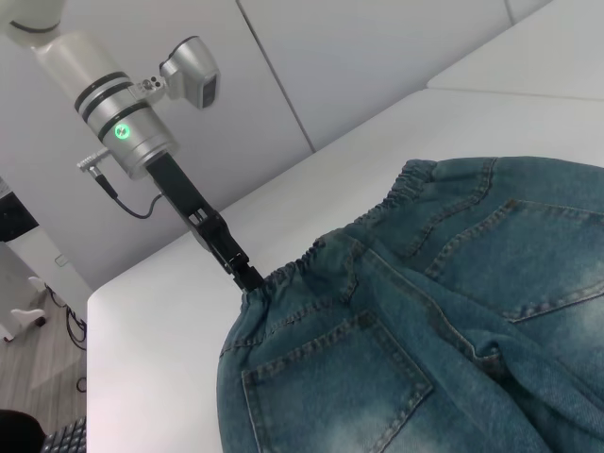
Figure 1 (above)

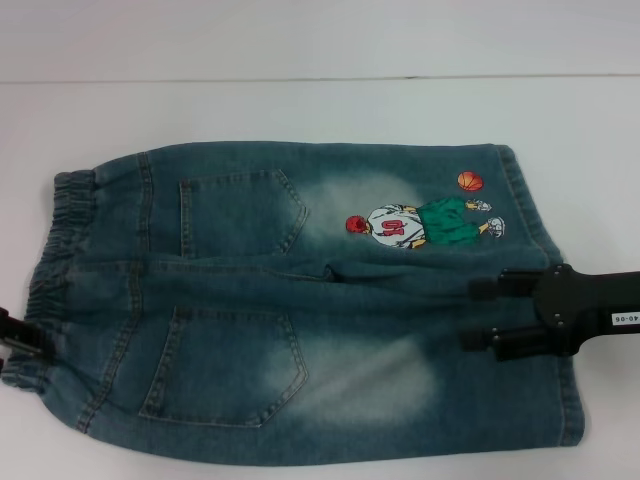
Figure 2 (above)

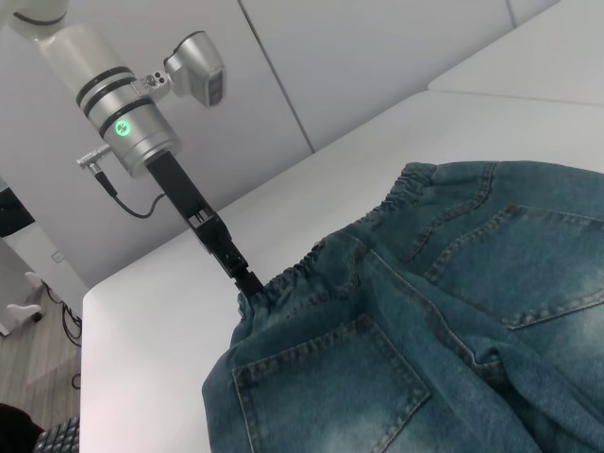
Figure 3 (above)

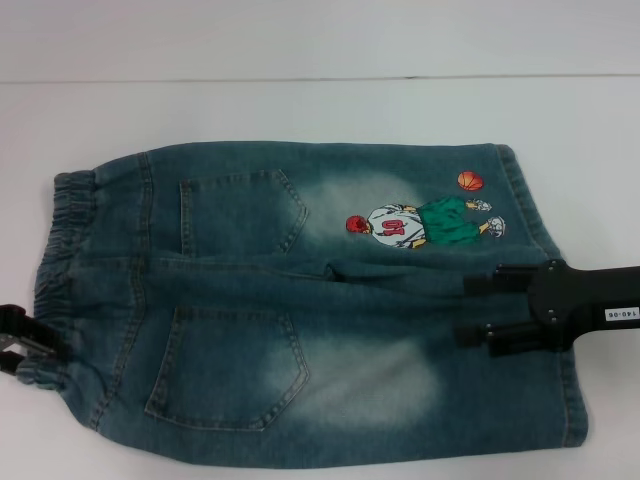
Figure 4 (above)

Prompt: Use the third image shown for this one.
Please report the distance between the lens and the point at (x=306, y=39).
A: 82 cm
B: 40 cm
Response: A

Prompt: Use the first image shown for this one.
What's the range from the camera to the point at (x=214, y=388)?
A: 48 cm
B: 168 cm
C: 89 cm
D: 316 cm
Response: A

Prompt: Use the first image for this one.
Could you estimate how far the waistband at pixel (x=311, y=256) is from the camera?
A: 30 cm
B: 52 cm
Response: B

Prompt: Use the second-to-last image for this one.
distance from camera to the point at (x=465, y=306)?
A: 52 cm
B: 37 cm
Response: B

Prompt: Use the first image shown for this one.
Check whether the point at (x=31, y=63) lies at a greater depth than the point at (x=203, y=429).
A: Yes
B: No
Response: A

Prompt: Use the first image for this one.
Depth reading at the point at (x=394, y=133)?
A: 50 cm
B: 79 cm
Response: B

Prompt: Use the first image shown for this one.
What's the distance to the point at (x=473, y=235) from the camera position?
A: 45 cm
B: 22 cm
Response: A

